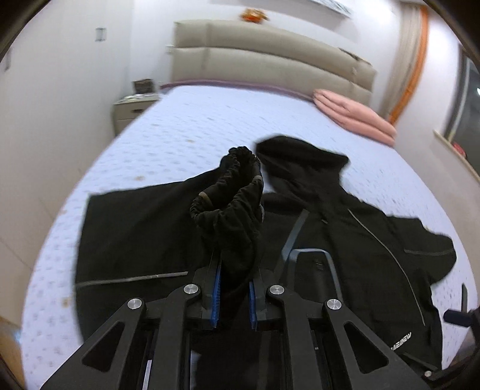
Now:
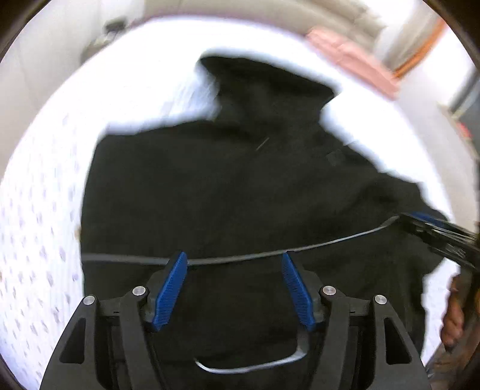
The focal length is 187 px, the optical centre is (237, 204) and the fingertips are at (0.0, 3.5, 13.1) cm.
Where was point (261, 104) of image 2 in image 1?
[301, 178]
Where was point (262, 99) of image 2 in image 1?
[300, 174]
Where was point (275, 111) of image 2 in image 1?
[310, 185]
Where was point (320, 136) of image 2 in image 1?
[342, 198]
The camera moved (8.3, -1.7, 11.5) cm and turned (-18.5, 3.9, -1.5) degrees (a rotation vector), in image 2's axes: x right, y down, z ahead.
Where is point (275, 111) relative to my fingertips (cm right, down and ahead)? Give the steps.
In image 1: (310, 185)
Lens distortion: too large to triangulate
Depth ≈ 25.6 cm
Right of the camera ≈ 5.8 cm
Down from the camera ≈ -14.3 cm
From the fingertips = (right, down, depth) - fingertips = (5.8, -14.3, 25.6) - (0.0, 3.5, 13.1) = (5.8, -17.8, 12.5) cm
Would the fingertips close on that exact spot? no
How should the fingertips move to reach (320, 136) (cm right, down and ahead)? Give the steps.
In image 1: (342, 198)
Lens distortion: too large to triangulate
Depth ≈ 26.1 cm
Right of the camera ≈ 13.2 cm
Down from the camera ≈ -10.9 cm
From the fingertips = (right, down, depth) - fingertips = (13.2, -10.9, 26.1) - (0.0, 3.5, 13.1) = (13.2, -14.4, 13.0) cm
Would the fingertips close on that exact spot? no
